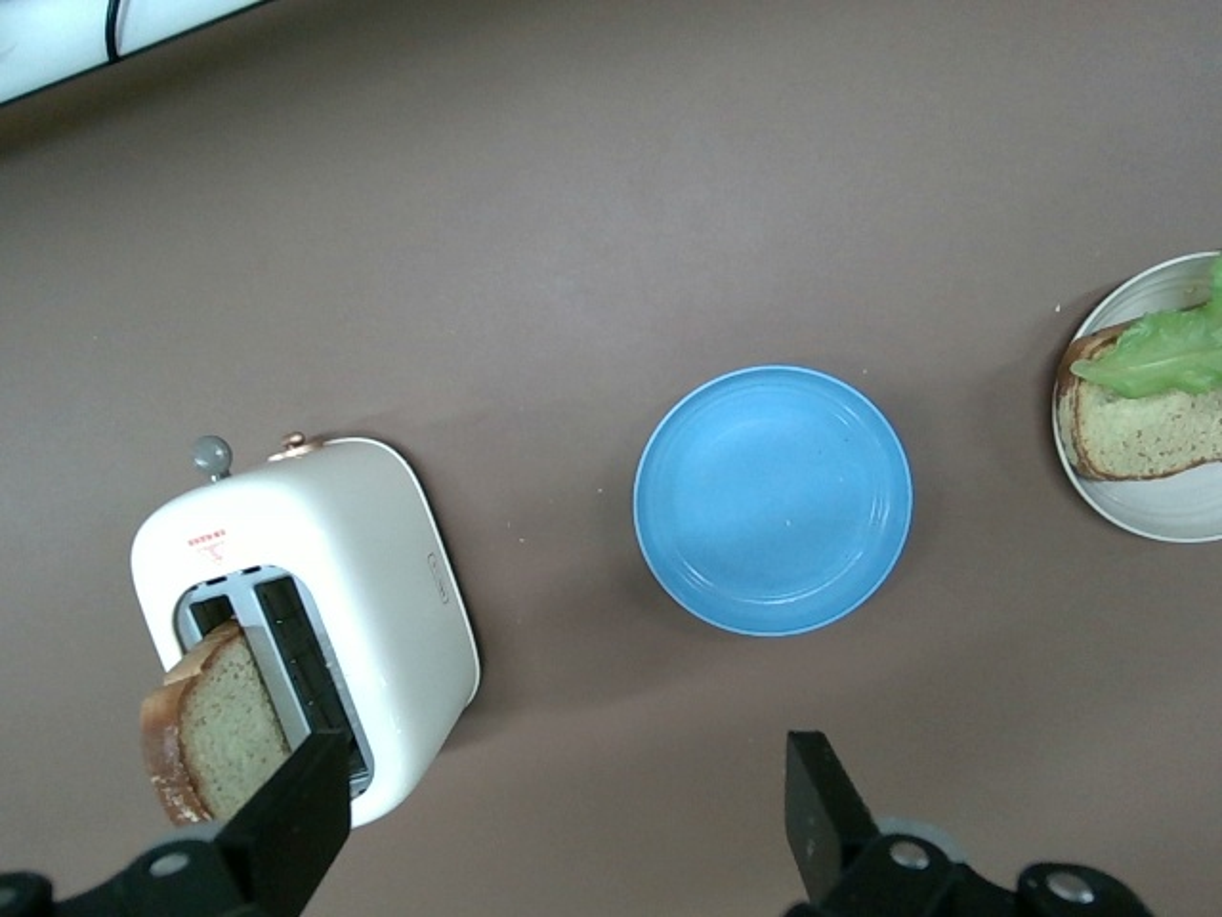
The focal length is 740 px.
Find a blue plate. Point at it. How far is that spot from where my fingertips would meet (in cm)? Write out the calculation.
Where the fingertips would meet: at (570, 746), depth ≈ 16.4 cm
Blue plate: at (774, 482), depth ≈ 54.7 cm
Forward = object depth − fingertip depth = 54.7 − 16.4 = 38.3 cm
Right of the fingertips ≈ 12.6 cm
Down from the fingertips ≈ -5.0 cm
Total distance = √(forward² + right² + down²) = √(38.3² + 12.6² + (-5.0)²) = 40.6 cm
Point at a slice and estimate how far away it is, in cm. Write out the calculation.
Pixel: (210, 725)
Opposite edges: (143, 754), (270, 702)
Span in pixels = √((270 − 143)² + (754 − 702)²) = 137 px
Real span ≈ 7.7 cm
Distance from the camera = focal length × real span / span in pixels = 740 × 7.7 / 137 = 41.6 cm
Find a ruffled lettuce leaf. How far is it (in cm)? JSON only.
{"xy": [1169, 352], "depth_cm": 46.6}
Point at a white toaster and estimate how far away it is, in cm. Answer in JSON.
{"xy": [312, 545], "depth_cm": 41.6}
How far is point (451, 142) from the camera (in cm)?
52.9
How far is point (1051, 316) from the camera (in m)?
0.52
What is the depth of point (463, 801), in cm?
61.4
